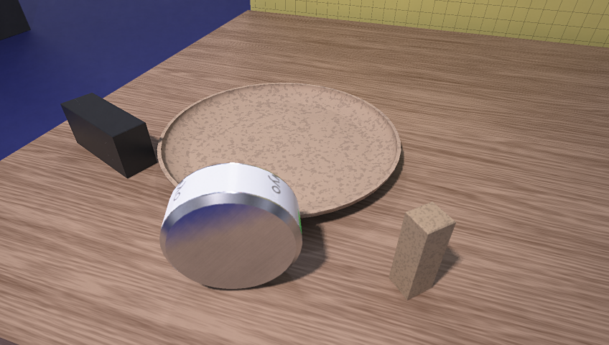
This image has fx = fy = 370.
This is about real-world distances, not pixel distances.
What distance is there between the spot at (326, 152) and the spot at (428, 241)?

approx. 178 millimetres

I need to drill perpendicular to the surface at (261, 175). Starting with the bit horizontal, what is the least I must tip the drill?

approx. 62 deg

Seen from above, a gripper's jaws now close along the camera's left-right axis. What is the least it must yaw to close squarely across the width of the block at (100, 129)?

approx. 52 deg

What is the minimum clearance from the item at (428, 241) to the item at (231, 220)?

approx. 61 millimetres

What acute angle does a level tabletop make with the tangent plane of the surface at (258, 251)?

approx. 90 deg

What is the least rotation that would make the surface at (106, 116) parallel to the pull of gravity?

approx. 90 deg

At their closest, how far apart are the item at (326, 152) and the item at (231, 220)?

approx. 16 millimetres

